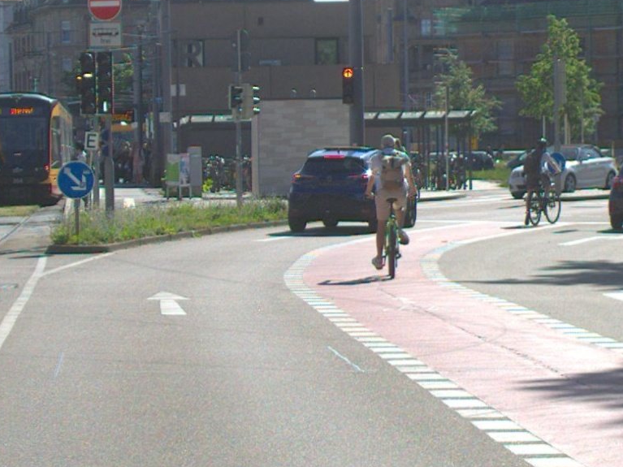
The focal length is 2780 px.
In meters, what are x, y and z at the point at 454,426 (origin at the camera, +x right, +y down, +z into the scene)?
(0.83, 1.11, 16.10)

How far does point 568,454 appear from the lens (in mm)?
14533

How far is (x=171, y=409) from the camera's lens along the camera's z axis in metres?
17.2

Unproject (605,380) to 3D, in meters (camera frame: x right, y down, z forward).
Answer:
(2.05, 1.02, 19.39)

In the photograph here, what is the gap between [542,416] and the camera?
16.9 metres

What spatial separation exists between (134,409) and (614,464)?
4.15 meters

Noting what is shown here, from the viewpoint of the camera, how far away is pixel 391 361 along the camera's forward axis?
2125 centimetres

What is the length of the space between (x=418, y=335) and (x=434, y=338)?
1.89ft

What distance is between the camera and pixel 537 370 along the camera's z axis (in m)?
20.3

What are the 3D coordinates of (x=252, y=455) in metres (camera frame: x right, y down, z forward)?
(-0.31, 1.16, 14.64)

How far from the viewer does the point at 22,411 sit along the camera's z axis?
677 inches

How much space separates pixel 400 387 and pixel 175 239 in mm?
28297

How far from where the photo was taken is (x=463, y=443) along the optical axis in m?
15.2

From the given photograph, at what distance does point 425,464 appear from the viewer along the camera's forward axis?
14.1 metres

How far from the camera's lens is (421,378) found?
19.7 meters
